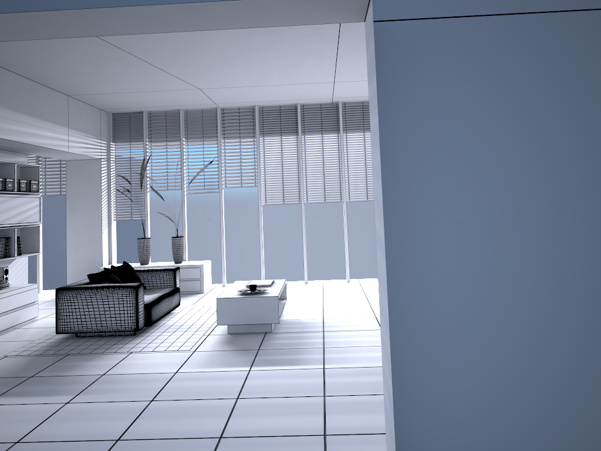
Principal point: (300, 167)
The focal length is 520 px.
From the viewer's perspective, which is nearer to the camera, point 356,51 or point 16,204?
point 356,51

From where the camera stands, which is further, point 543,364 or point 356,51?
point 356,51

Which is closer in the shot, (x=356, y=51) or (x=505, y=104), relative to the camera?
(x=505, y=104)

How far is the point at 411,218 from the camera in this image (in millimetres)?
2513

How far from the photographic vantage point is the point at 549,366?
2.44m

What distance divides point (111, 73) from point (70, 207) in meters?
3.19

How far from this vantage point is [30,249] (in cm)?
725

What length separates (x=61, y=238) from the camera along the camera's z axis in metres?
16.1

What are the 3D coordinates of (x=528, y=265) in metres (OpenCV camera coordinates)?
(1.09, 0.46, 2.47)

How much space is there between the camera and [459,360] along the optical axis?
96.8 inches

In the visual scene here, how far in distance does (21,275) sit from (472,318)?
678 centimetres

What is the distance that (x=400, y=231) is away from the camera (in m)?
2.51

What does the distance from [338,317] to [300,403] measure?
256 centimetres

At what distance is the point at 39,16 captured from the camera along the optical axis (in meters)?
2.34

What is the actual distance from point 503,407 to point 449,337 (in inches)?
15.9

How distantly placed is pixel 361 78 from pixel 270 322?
3.63 m

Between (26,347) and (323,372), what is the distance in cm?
314

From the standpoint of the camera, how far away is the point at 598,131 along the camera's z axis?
250cm

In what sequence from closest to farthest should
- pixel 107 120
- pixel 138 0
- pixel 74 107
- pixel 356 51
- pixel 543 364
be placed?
pixel 543 364
pixel 138 0
pixel 356 51
pixel 74 107
pixel 107 120

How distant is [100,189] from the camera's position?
339 inches

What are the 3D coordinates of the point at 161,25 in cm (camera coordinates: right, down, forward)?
(-68, -69, 252)

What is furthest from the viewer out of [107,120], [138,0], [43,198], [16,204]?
[43,198]

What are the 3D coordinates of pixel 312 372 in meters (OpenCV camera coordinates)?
(0.10, 1.61, 4.09)
